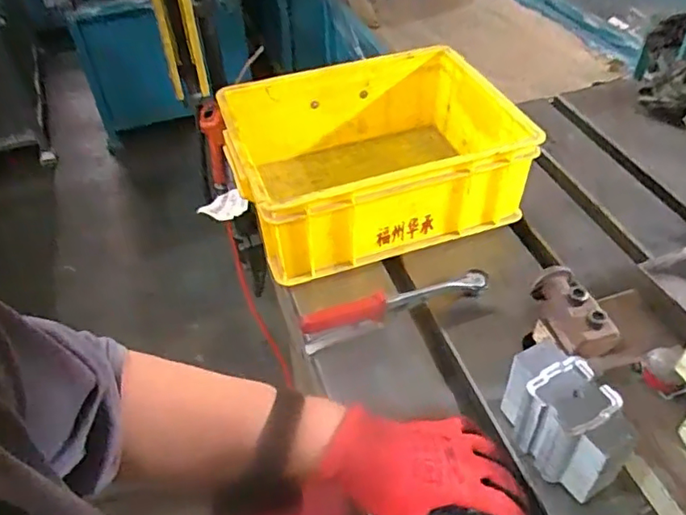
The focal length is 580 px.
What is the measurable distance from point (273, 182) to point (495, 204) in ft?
1.136

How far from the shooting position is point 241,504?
467 millimetres

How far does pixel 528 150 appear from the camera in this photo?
0.660 metres

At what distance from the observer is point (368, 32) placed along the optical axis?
2593 mm

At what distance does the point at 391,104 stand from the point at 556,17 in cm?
185.7

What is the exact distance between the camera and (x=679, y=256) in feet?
1.963

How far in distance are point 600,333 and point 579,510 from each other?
0.156 m

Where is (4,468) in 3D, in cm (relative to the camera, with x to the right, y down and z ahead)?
(-13.1, 8.1, 22.3)

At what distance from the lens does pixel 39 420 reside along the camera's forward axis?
32.6cm

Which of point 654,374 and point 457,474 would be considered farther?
point 654,374

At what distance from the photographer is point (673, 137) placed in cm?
90.5

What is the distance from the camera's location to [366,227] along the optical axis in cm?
66.3

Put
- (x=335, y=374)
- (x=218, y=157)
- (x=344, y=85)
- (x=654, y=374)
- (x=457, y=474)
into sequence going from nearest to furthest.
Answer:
(x=457, y=474) < (x=654, y=374) < (x=335, y=374) < (x=344, y=85) < (x=218, y=157)

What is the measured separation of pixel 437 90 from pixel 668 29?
4.304 feet

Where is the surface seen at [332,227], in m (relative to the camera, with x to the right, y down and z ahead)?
(-0.011, -0.034, 0.642)

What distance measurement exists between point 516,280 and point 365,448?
311mm

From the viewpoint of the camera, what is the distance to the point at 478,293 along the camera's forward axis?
0.645 m

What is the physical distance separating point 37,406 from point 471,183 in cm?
50.1

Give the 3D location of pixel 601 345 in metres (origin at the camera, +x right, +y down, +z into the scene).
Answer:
(0.246, 0.083, 0.550)

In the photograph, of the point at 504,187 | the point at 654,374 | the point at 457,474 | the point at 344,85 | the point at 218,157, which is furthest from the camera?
the point at 218,157

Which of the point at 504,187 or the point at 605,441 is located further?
the point at 504,187

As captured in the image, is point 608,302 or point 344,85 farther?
point 344,85

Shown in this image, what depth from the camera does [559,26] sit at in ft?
7.622
